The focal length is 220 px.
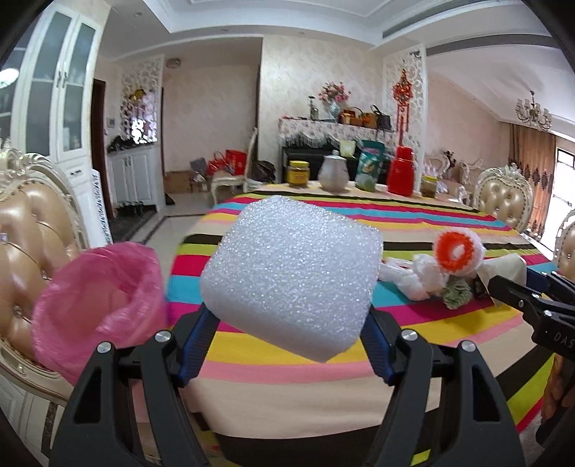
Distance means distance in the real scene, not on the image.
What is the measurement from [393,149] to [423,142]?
571mm

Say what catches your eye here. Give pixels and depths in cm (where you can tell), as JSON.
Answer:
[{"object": "padded chair", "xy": [29, 230]}, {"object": "striped tabletop", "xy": [306, 374], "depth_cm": 19.1}, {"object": "pink plastic bag", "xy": [97, 305]}, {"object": "white foam block", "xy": [291, 277], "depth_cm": 8.0}]

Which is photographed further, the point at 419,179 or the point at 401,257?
the point at 419,179

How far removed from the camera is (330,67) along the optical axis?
2361 millimetres

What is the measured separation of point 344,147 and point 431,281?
2.520m

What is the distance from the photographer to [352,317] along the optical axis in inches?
2.90

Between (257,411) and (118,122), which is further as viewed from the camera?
(118,122)

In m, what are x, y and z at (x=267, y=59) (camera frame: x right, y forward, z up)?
(-0.248, 2.220, 2.331)

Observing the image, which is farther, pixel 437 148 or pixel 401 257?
pixel 437 148

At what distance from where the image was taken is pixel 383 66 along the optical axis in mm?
2357

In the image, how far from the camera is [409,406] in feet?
0.136

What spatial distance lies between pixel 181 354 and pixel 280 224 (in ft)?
0.221

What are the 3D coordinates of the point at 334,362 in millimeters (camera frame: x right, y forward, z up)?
(50, 203, -134)

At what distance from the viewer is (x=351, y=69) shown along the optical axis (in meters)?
2.395

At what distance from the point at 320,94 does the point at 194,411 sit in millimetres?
3129

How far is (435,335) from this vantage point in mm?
225

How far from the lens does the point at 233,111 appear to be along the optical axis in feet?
11.192

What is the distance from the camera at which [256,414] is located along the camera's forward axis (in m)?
0.147
